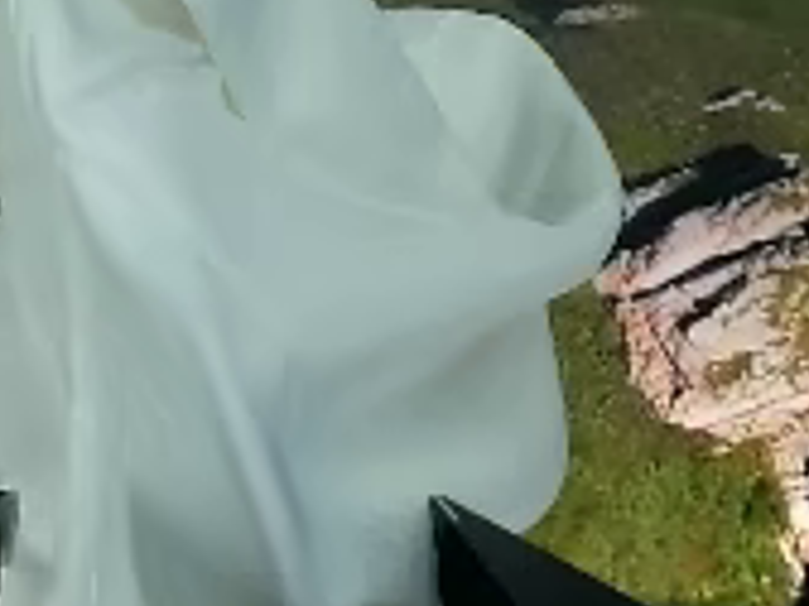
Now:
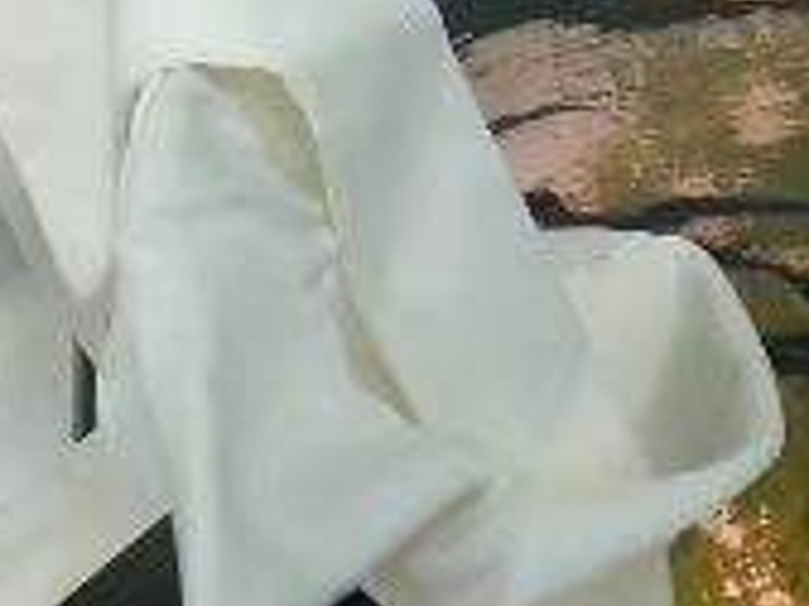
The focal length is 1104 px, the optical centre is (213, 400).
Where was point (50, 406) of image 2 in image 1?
out of view
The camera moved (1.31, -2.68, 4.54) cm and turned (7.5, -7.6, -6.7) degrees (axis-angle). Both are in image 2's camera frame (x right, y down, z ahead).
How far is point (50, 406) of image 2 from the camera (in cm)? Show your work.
In image 1: out of view, so can't triangulate
Estimated depth ≈ 59.4 cm
